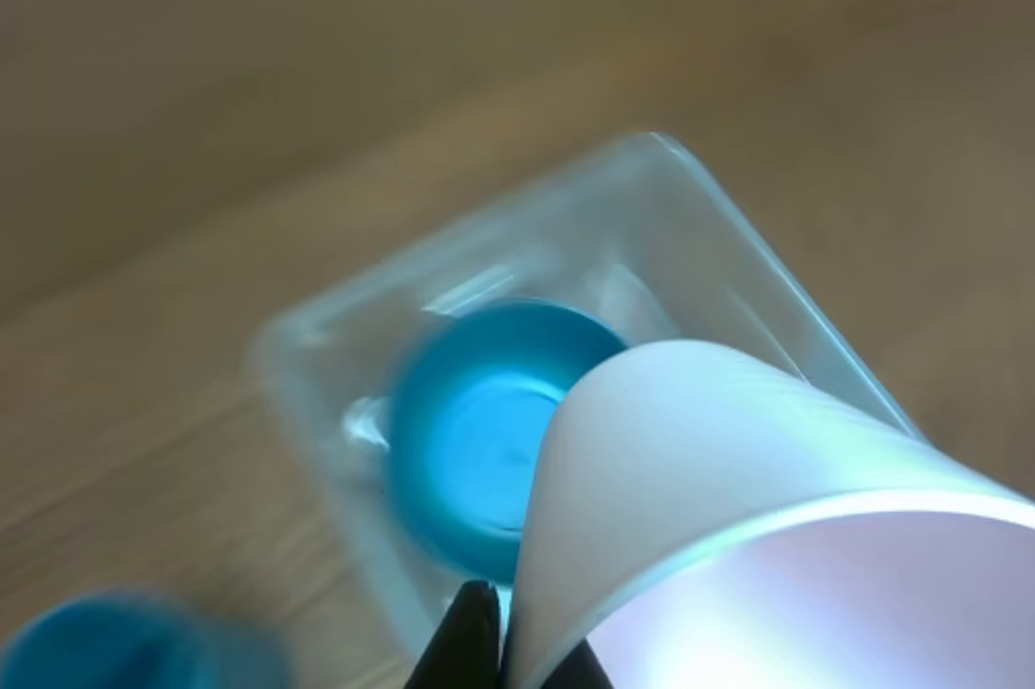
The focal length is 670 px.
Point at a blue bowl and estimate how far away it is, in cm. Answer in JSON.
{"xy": [487, 378], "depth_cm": 44.8}
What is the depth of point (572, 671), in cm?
6.8
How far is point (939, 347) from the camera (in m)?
0.51
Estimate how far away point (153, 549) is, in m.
0.45
